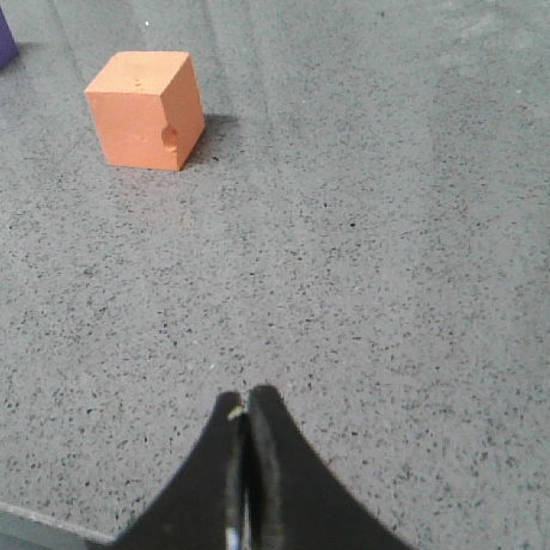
Q: Planning a pinch grasp on the orange cube @ x=144, y=98: how wide is it?
A: Approximately 79 mm.
Q: How far away from the viewer does the orange cube @ x=144, y=98 sit?
A: It's about 390 mm away.
